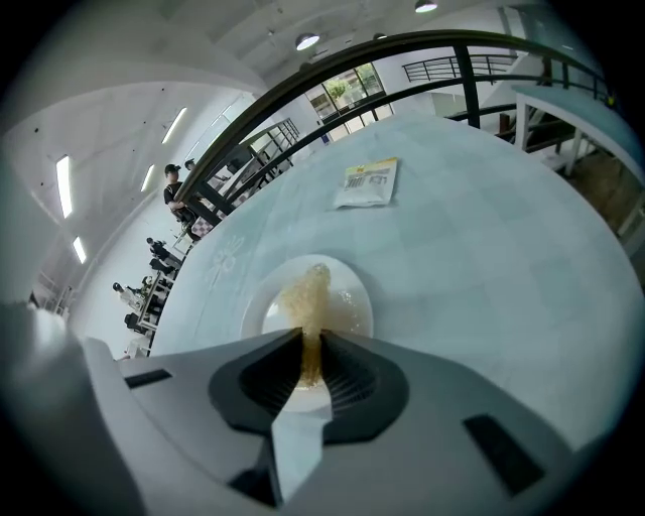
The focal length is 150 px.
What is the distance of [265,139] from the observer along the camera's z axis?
2346mm

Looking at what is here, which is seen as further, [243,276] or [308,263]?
[243,276]

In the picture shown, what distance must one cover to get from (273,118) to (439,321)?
197.55 inches

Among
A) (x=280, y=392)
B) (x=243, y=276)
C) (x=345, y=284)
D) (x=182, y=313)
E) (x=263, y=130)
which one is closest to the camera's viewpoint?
(x=280, y=392)

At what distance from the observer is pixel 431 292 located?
97 millimetres

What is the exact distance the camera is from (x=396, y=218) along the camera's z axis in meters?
0.150

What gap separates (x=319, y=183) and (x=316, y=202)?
2.38 inches

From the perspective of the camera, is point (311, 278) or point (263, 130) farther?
point (263, 130)

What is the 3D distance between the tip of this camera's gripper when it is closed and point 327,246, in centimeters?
10.3

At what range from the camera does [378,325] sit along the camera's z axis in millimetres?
108

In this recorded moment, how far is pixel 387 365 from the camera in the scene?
0.055 m

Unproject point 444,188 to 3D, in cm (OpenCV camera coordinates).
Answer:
(14.4, -7.6, 13.1)

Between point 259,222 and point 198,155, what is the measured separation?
5.198m

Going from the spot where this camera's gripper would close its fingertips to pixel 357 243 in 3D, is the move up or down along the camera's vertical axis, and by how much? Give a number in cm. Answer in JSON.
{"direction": "up", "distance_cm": 6.7}

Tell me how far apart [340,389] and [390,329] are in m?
0.056

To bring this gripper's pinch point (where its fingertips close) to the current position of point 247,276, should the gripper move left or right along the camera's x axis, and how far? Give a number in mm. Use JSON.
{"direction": "left", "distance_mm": 110}

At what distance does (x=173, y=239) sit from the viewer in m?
3.895

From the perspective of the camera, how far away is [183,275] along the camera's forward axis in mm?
542

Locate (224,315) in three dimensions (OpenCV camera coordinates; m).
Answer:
(-0.154, 0.100, 0.226)

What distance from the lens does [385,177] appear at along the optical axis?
0.612 ft

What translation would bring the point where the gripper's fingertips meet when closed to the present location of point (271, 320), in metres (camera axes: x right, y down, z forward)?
(-0.044, 0.022, 0.059)

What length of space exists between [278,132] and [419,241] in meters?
4.126

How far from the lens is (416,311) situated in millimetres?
97

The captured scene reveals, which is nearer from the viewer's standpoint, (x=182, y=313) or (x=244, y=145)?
(x=182, y=313)

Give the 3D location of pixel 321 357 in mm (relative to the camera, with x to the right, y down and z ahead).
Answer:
(5, 72, 97)

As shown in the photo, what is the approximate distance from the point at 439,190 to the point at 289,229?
21.9 cm

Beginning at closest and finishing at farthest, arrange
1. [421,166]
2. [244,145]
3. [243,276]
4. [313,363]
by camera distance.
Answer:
1. [313,363]
2. [421,166]
3. [243,276]
4. [244,145]
